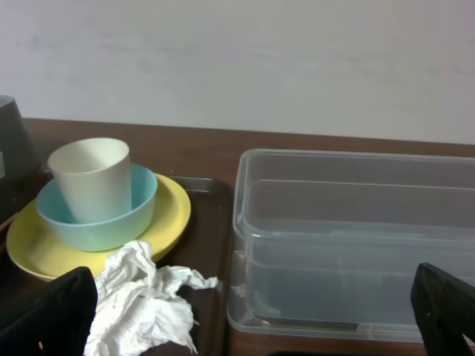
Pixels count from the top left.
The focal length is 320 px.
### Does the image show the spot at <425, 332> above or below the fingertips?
Below

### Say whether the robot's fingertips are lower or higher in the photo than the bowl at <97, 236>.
Lower

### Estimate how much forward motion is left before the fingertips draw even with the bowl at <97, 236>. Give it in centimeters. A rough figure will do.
18 centimeters

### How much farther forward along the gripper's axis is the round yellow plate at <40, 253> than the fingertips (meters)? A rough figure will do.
0.18 meters

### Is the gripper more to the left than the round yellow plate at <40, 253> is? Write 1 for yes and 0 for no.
0

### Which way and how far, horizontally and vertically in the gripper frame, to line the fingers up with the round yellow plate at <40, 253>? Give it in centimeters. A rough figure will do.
Left by 20 centimeters and down by 13 centimeters

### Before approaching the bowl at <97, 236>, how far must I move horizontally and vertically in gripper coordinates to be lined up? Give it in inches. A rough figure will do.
Left by 6 inches and down by 4 inches

